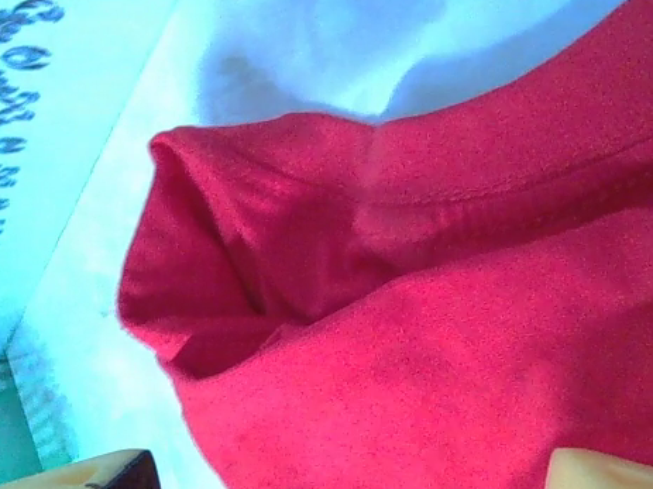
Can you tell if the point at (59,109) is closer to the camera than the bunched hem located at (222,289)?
No
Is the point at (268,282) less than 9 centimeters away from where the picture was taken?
No
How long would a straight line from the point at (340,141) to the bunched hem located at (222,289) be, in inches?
Estimated: 2.1 inches.
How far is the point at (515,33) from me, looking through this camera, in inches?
4.1 inches, roughly.
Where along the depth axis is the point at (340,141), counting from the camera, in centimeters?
Around 13.7 centimeters.
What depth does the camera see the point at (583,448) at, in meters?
About 0.085 meters.
